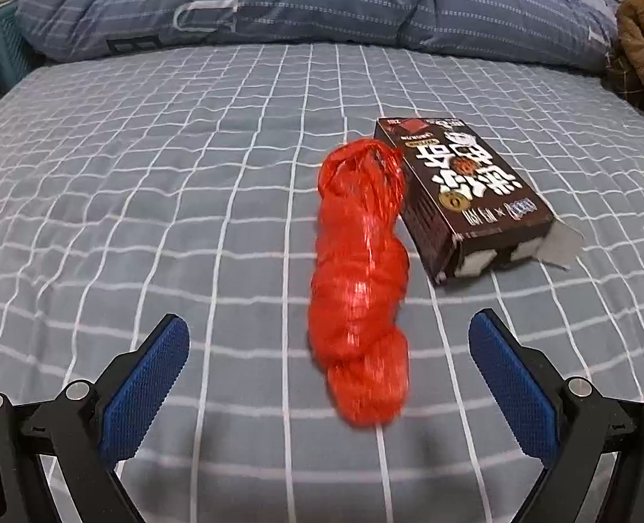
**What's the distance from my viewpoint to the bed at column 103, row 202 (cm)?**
Around 27.8 cm.

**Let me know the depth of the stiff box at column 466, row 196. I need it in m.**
Around 0.217 m.

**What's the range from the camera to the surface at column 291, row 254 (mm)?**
Around 249 mm.

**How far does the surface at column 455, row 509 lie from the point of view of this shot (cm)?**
Around 13.4 cm.

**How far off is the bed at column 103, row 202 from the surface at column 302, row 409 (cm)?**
Around 25.4 cm.

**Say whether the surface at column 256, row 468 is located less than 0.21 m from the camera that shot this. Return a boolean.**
True

